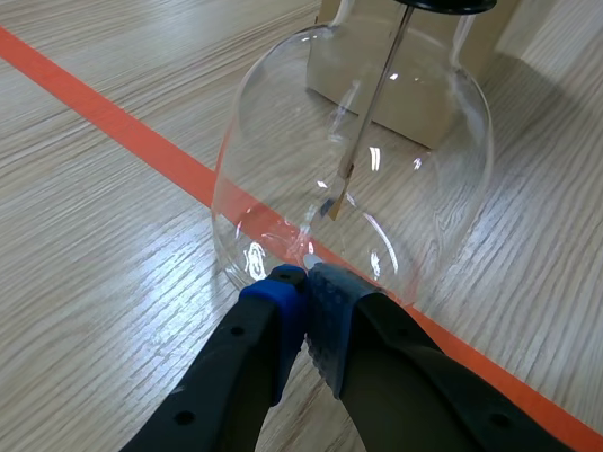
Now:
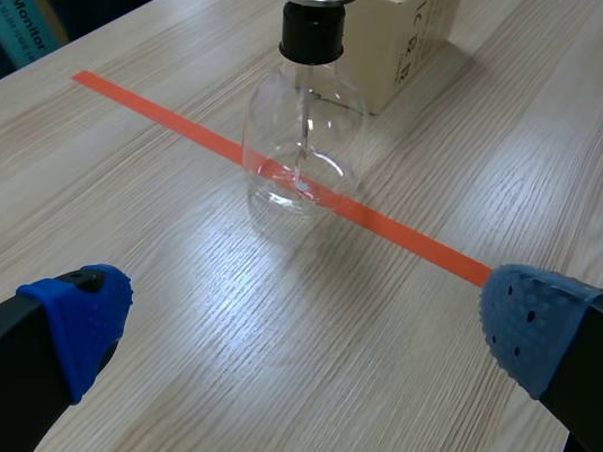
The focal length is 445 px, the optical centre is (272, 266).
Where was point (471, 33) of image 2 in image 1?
[549, 54]
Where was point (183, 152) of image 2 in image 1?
[104, 168]
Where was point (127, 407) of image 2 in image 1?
out of view
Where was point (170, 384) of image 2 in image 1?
out of view
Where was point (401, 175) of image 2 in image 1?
[485, 262]
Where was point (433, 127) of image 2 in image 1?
[522, 184]
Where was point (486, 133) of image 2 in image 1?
[602, 204]
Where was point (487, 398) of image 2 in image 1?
out of view
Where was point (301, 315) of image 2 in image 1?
out of view
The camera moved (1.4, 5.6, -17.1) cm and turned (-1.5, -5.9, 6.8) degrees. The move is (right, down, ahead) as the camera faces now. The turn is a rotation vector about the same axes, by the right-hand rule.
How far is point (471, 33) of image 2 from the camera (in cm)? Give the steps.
Same point in image 1: (549, 54)
Lens distortion: small
Corrected for the turn = (549, 54) rotated by (1.5, 5.9, -6.8) degrees = (591, -13)
Parallax in x = 591 - 471 = 120 px
Pixels from centre = 591 - 272 = 319 px
Depth = (focal length * move right - pixels from centre * move ahead) / parallax = (445 * 1.4 - 319 * (-17.1)) / 120 = (623 - (-5454.9)) / 120 = 6077.9 / 120 = 50.6 cm
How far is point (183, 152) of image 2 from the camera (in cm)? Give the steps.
Same point in image 1: (104, 168)
Lens distortion: small
Corrected for the turn = (104, 168) rotated by (1.5, 5.9, -6.8) degrees = (143, 177)
Parallax in x = 143 - 183 = -40 px
Pixels from centre = 143 - 272 = -129 px
Depth = (focal length * move right - pixels from centre * move ahead) / parallax = (445 * 1.4 - (-129) * (-17.1)) / (-40) = (623 - 2205.9) / (-40) = -1582.9 / (-40) = 39.6 cm
